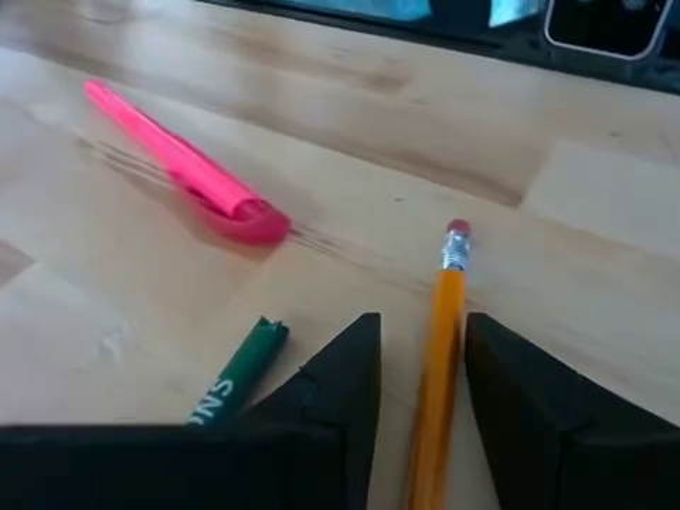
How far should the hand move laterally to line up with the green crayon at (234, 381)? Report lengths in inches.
1.7 in left
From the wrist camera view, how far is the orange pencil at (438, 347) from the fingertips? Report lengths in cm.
~0.6 cm
